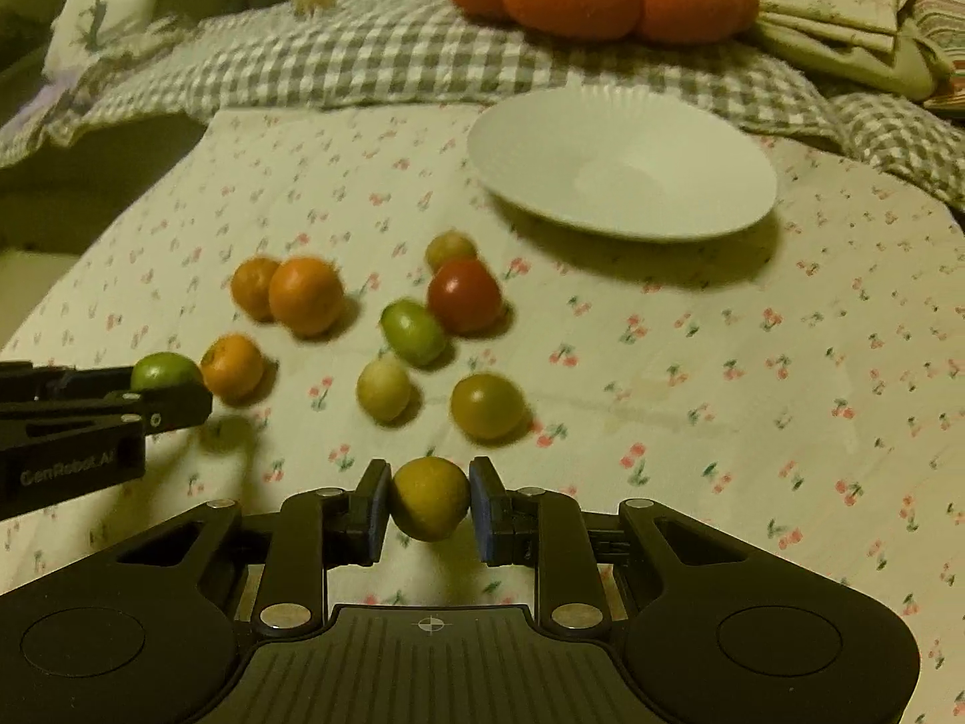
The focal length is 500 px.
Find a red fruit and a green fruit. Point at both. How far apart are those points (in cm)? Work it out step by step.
Red fruit: pixel (463, 291), depth ≈ 24.1 cm
Green fruit: pixel (415, 333), depth ≈ 23.3 cm
Offset across the image ≈ 3.1 cm
Depth offset = 24.1 - 23.3 = 0.8 cm
Total distance = √(offset across the image² + depth offset²) = √(3.1² + 0.8²) = 3.2 cm
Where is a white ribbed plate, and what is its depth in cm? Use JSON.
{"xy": [600, 159], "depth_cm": 34.0}
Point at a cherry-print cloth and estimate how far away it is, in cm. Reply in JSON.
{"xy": [770, 379], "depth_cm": 20.8}
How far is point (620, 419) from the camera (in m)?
0.210
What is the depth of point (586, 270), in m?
0.272
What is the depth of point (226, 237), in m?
0.349
